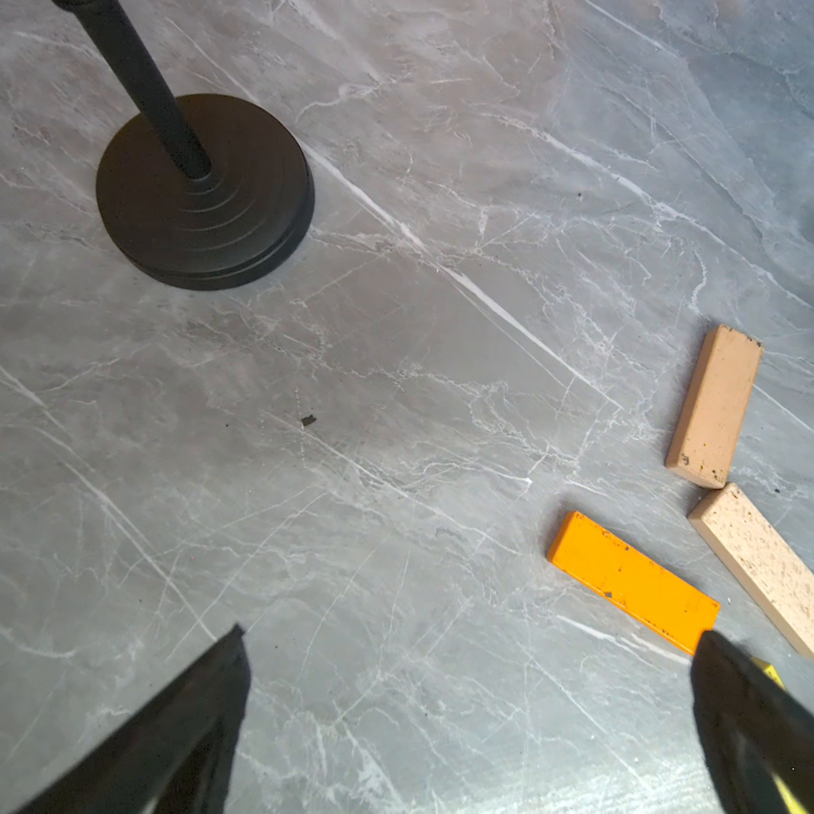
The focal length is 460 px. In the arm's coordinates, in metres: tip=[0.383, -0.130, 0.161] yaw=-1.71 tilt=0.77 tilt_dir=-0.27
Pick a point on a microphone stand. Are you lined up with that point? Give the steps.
Microphone stand: at (205, 191)
Going straight down, the gripper lands at: (438, 592)
Error right in the image ≈ -0.132 m
Error up in the image ≈ 0.194 m
Image right, in the arm's axes = (cos(yaw), sin(yaw)) = (cos(-1.71), sin(-1.71)) = (-0.139, -0.990)
Image up, in the arm's axes = (-sin(yaw), cos(yaw)) = (0.990, -0.139)
Move = error right × image right + error up × image up = -0.132 × (-0.139, -0.990) + 0.194 × (0.990, -0.139) = (0.210, 0.104) m
New position = tip + move = (0.383, -0.130) + (0.210, 0.104) = (0.593, -0.026) m
Distance to move = √(0.210² + 0.104²) = 0.234 m
Lined up (within 0.02 m)? 0.234 ≥ 0.02, so no
